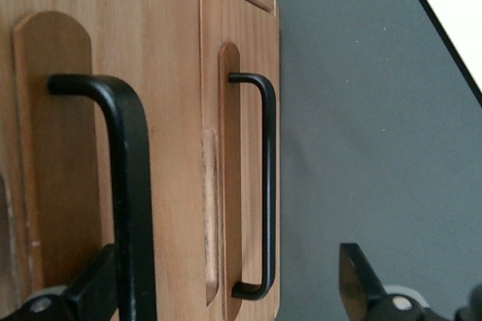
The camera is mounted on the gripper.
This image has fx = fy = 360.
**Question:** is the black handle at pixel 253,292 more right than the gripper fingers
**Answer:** Yes.

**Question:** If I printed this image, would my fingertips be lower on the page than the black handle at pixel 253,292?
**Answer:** No.

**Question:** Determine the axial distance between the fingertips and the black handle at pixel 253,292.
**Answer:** Approximately 10.8 centimetres.

